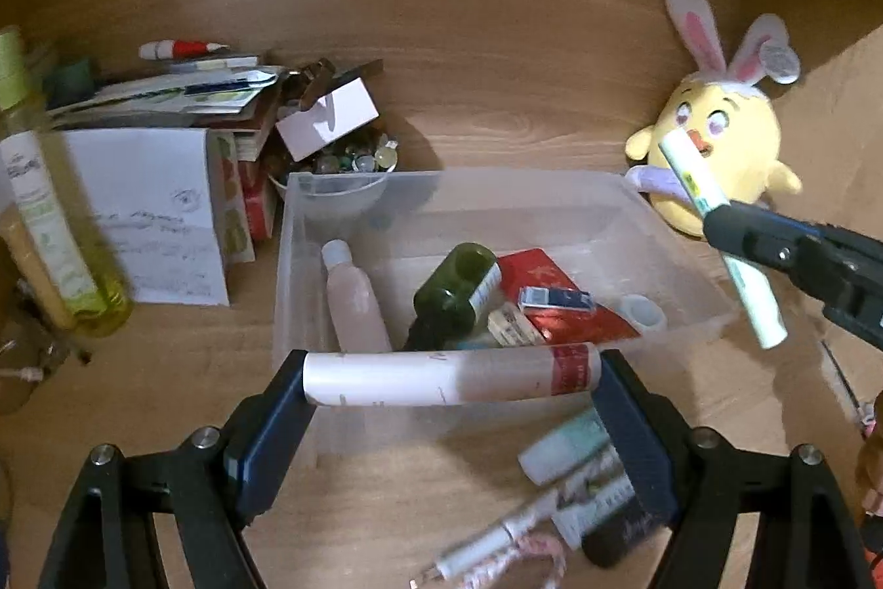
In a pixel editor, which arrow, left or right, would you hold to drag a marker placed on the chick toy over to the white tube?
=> left
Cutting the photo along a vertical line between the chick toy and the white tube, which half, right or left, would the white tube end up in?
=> left
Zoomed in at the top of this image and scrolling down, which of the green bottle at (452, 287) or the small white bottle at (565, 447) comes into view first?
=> the green bottle
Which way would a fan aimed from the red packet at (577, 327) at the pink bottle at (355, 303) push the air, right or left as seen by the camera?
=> left
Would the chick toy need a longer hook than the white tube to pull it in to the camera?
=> yes
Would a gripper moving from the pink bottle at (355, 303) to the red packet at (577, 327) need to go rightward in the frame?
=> yes
